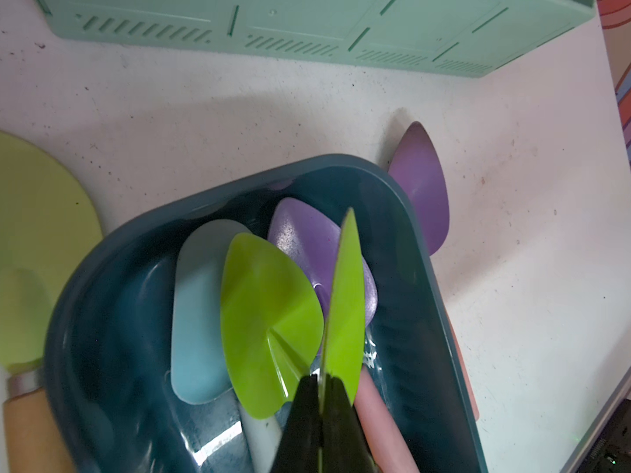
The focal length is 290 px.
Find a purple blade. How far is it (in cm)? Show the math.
Position in the image: (416, 169)
Edge pixels: (401, 139), (448, 231)
Size in the image = √((448 − 401)² + (231 − 139)²) = 103 px
Real size ≈ 8.6 cm
Depth = focal length × real size / size in the image = 290 × 8.6 / 103 = 24.2 cm
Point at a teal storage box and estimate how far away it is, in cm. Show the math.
Position in the image: (448, 22)
Edge pixels: (49, 23), (580, 23)
Size in the image = 580 − 49 = 531 px
Real size ≈ 32.6 cm
Depth = focal length × real size / size in the image = 290 × 32.6 / 531 = 17.8 cm
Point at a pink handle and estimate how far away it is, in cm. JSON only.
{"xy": [392, 457], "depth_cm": 19.3}
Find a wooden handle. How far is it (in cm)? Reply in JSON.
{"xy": [43, 471], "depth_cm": 12.0}
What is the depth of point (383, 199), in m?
0.166
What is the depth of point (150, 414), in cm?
14.8
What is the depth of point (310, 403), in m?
0.079
